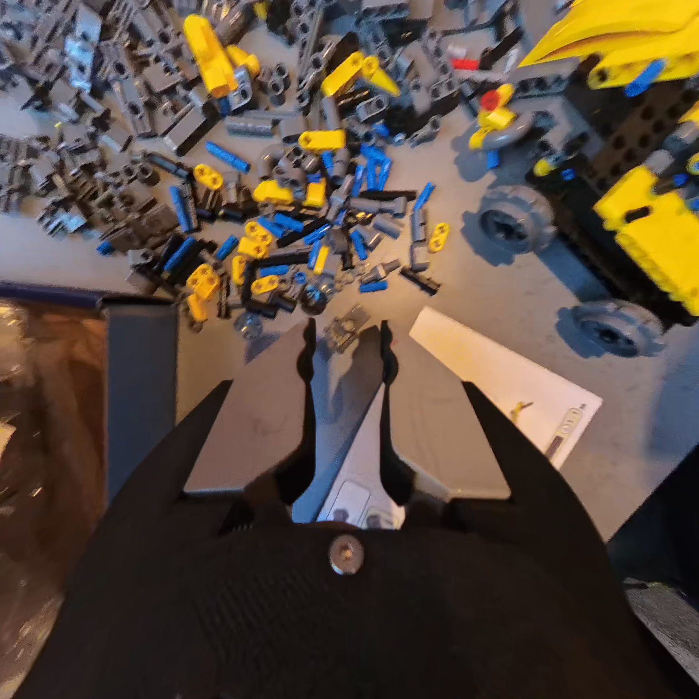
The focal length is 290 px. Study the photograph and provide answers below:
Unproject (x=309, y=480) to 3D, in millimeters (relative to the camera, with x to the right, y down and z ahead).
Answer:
(-10, 35, 78)

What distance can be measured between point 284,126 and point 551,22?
0.479 feet

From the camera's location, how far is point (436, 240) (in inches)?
6.50

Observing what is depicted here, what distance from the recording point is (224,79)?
14.4 centimetres

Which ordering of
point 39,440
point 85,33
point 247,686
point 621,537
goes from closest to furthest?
point 247,686 < point 39,440 < point 85,33 < point 621,537

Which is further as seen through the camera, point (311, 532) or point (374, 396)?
point (374, 396)

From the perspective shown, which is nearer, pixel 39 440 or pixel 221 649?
pixel 221 649

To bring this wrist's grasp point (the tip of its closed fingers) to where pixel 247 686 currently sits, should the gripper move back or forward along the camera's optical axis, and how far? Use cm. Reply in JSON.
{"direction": "back", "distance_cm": 11.5}

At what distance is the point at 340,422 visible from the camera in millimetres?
182

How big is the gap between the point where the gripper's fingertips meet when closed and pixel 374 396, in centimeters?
5.4

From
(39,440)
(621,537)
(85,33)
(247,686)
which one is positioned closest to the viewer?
(247,686)

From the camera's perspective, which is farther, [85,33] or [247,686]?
[85,33]

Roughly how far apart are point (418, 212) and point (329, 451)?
150 millimetres

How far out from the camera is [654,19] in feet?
0.309

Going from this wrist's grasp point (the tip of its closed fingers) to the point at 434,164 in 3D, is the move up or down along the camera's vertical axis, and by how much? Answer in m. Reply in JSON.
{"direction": "up", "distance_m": 0.087}

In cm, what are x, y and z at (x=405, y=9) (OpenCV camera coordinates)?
(2.6, -15.6, 13.5)

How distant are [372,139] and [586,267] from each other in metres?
0.131

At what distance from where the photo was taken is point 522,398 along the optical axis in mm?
181

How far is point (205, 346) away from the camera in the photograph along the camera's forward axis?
17.5cm

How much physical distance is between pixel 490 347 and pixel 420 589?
156 millimetres

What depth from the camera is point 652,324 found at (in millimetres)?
136

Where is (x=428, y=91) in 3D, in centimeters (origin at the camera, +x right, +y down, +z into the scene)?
(4.1, -13.3, 15.1)

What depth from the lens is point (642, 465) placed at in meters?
0.189

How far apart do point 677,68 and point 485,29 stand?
4.02 inches

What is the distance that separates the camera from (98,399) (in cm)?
13.0

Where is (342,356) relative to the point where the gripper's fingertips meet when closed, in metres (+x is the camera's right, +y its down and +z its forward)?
(-0.004, 0.019, 0.025)

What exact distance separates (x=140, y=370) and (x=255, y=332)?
0.058 metres
